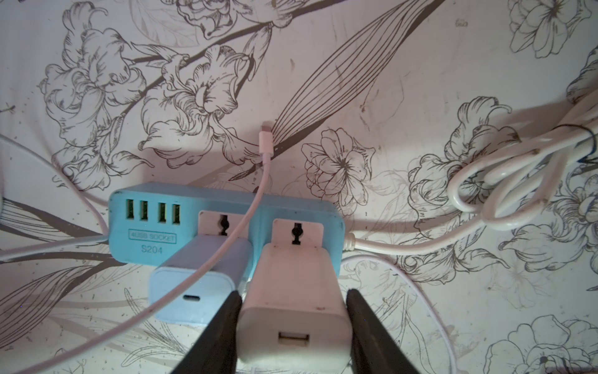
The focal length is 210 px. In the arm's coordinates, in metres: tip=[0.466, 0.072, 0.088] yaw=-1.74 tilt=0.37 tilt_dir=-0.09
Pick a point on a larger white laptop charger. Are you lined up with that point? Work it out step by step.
Larger white laptop charger: pixel (293, 325)
Where the gripper would land: (295, 303)
Gap right in the picture: about 0.000 m
Gap up in the picture: about 0.004 m
Picture right, in the arm's axes = (cos(yaw), sin(yaw)) = (cos(-1.74), sin(-1.74)) = (-0.168, -0.986)
Picture up, in the arm's axes = (-sin(yaw), cos(yaw)) = (0.986, -0.168)
Move = gap right * picture right + gap up * picture up = 0.000 * (-0.168, -0.986) + 0.004 * (0.986, -0.168) = (0.004, -0.001) m
New position = tip + move = (0.466, 0.072) + (0.004, -0.001) = (0.470, 0.071) m
Distance to move = sqrt(0.004^2 + (-0.001)^2) = 0.004 m
Lined up (within 0.02 m)? 0.004 < 0.02, so yes
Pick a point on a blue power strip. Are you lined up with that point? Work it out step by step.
Blue power strip: pixel (154, 211)
Where the gripper would land: (295, 303)
Gap right in the picture: about -0.095 m
Gap up in the picture: about 0.028 m
Picture right, in the arm's axes = (cos(yaw), sin(yaw)) = (cos(-1.74), sin(-1.74)) = (-0.168, -0.986)
Picture up, in the arm's axes = (-sin(yaw), cos(yaw)) = (0.986, -0.168)
Move = gap right * picture right + gap up * picture up = -0.095 * (-0.168, -0.986) + 0.028 * (0.986, -0.168) = (0.044, 0.089) m
New position = tip + move = (0.466, 0.072) + (0.044, 0.089) = (0.510, 0.161) m
Distance to move = sqrt(0.044^2 + 0.089^2) = 0.099 m
Lined up (within 0.02 m)? 0.099 >= 0.02, so no
